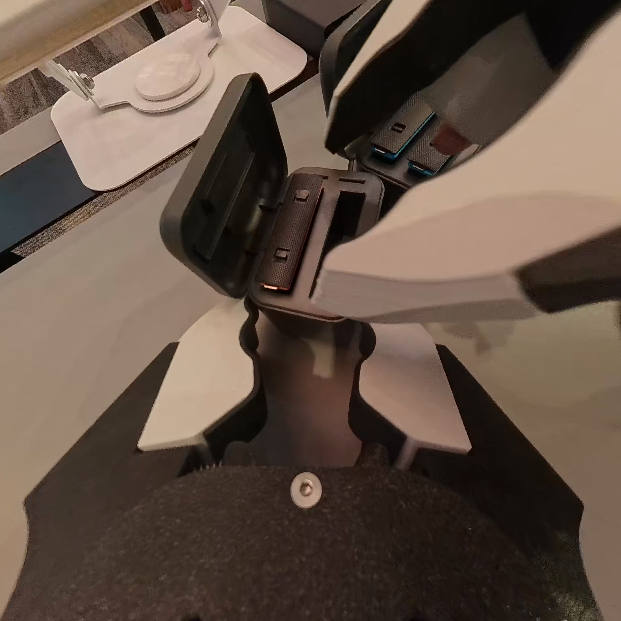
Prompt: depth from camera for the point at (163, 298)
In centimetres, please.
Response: roughly 17.4 cm

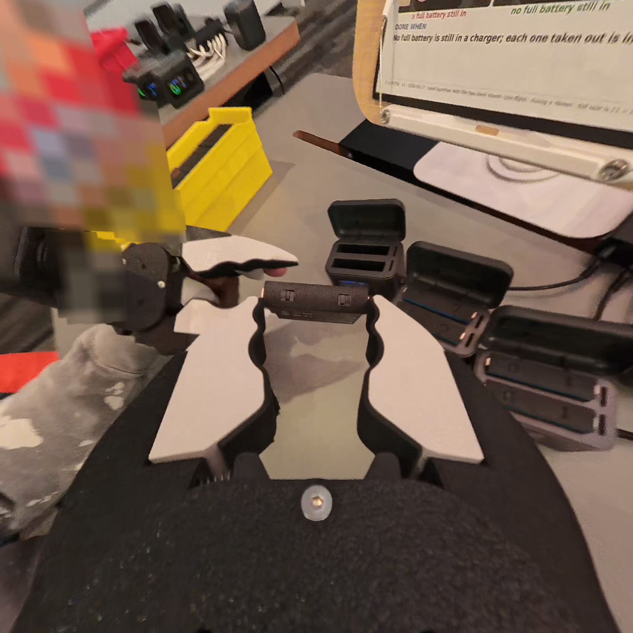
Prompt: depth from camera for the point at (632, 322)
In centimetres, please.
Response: roughly 21.5 cm

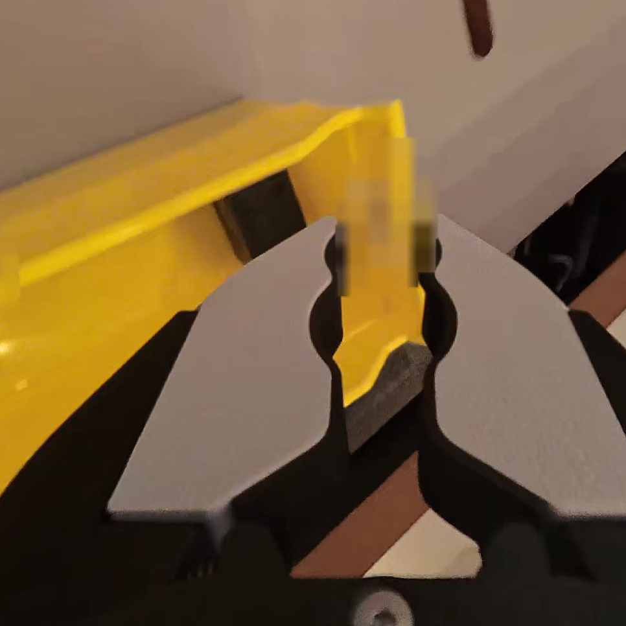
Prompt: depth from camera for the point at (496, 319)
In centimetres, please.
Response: roughly 9.0 cm

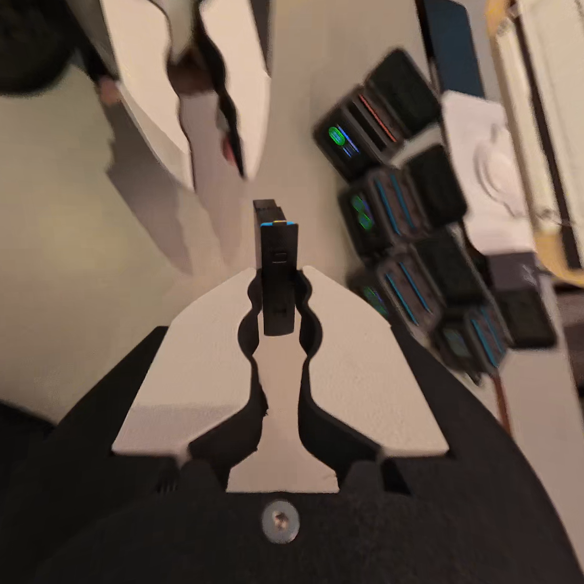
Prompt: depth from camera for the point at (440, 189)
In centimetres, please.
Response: roughly 30.7 cm

